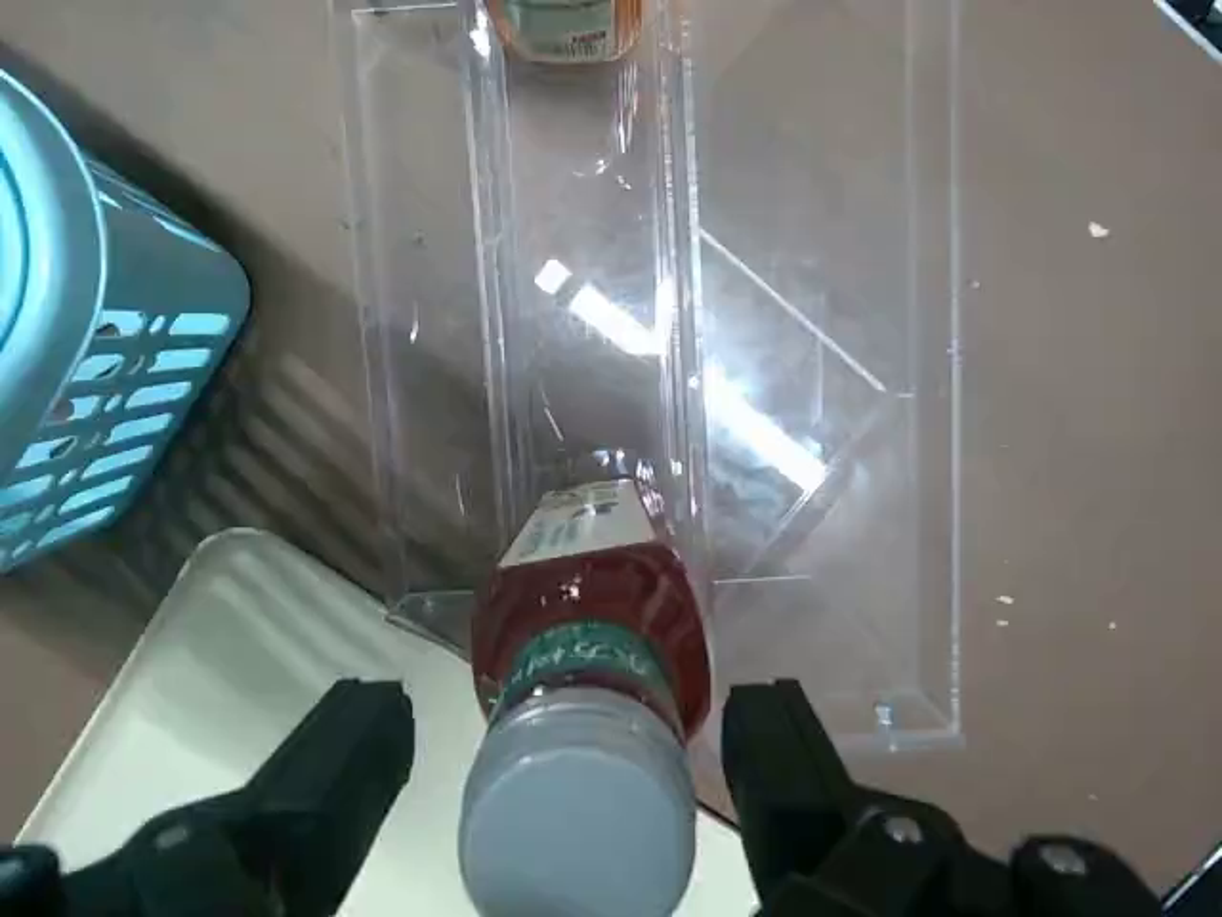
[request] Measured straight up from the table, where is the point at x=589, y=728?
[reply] Relative to the table, the height of the point at x=589, y=728 is 0.271 metres.
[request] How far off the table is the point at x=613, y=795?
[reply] The point at x=613, y=795 is 0.277 metres above the table.
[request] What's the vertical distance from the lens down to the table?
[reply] The camera is 0.389 metres above the table.
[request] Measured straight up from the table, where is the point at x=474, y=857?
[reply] Measured up from the table, the point at x=474, y=857 is at 0.278 metres.
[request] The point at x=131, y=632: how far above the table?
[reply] Relative to the table, the height of the point at x=131, y=632 is 0.000 metres.
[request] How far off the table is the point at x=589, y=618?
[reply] Measured up from the table, the point at x=589, y=618 is at 0.226 metres.
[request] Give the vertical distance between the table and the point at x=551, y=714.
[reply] Measured up from the table, the point at x=551, y=714 is at 0.266 metres.
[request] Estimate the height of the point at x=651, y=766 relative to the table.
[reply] The point at x=651, y=766 is 0.275 metres above the table.
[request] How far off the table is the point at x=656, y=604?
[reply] The point at x=656, y=604 is 0.214 metres above the table.
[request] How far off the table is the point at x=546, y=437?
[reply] Measured up from the table, the point at x=546, y=437 is at 0.000 metres.
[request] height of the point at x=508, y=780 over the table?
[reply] Measured up from the table, the point at x=508, y=780 is at 0.277 metres.
